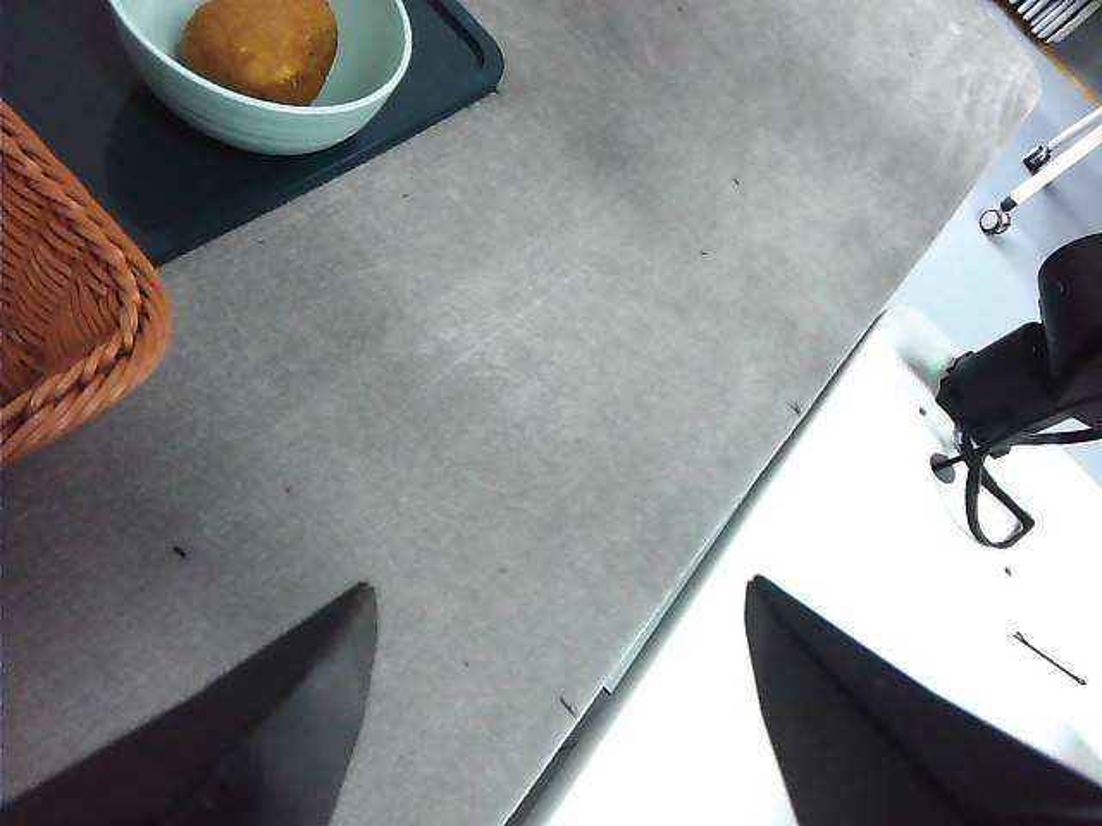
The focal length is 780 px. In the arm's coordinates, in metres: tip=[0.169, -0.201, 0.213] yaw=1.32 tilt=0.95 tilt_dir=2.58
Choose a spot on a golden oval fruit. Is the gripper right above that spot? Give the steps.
Golden oval fruit: at (260, 49)
Going straight down, the gripper lands at: (361, 753)
Gap right in the image ≈ -0.084 m
Gap up in the image ≈ 0.258 m
Image right, in the arm's axes = (cos(yaw), sin(yaw)) = (cos(1.32), sin(1.32)) = (0.248, 0.969)
Image up, in the arm's axes = (-sin(yaw), cos(yaw)) = (-0.969, 0.248)
Move = gap right * image right + gap up * image up = -0.084 * (0.248, 0.969) + 0.258 * (-0.969, 0.248) = (-0.271, -0.017) m
Goal = tip + move = (0.169, -0.201) + (-0.271, -0.017) = (-0.102, -0.218) m
Length of the move = sqrt((-0.271)^2 + (-0.017)^2) = 0.272 m
Lined up (within 0.02 m)? 0.272 >= 0.02, so no
